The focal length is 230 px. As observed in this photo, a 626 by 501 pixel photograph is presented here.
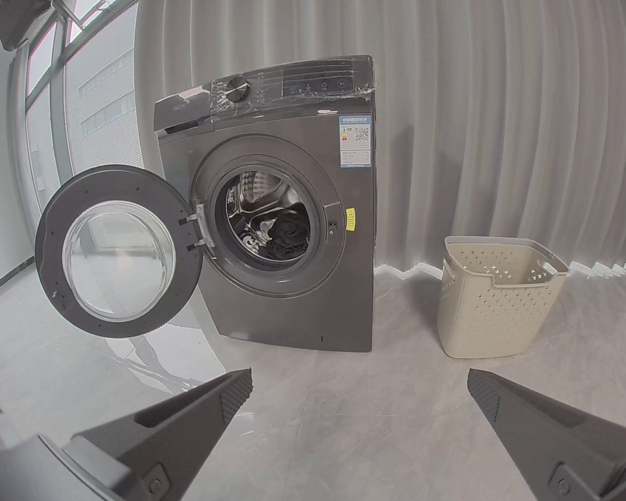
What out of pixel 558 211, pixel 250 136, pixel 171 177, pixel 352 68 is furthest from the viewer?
pixel 558 211

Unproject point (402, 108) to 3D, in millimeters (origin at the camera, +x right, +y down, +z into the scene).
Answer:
(356, -606, 839)

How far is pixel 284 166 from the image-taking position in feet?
1.764

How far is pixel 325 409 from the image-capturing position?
588mm

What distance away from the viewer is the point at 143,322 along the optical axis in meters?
0.587

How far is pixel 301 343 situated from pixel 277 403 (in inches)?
8.72

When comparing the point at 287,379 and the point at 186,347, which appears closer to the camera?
the point at 287,379

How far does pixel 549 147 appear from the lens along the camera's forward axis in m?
0.689

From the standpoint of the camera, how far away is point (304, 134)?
19.03 inches

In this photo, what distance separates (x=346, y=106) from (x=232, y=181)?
1.185 ft

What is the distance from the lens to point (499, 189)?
0.838 metres

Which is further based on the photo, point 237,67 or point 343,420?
point 237,67

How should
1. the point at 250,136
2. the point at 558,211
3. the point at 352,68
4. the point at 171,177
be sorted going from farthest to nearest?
the point at 558,211
the point at 171,177
the point at 250,136
the point at 352,68

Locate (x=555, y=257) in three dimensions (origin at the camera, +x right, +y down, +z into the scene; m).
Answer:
(0.763, 0.019, 0.497)

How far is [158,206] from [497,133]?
1281 mm

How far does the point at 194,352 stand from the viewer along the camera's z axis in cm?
83.7

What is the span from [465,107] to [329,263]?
875 mm

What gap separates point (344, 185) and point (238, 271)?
0.415m

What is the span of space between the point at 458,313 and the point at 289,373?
0.565 metres

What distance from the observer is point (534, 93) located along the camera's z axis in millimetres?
619

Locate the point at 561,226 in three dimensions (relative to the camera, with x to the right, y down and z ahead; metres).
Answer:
(1.309, -0.138, 0.811)

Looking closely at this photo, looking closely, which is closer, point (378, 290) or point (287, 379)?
point (287, 379)

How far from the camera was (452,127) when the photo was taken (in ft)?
2.696
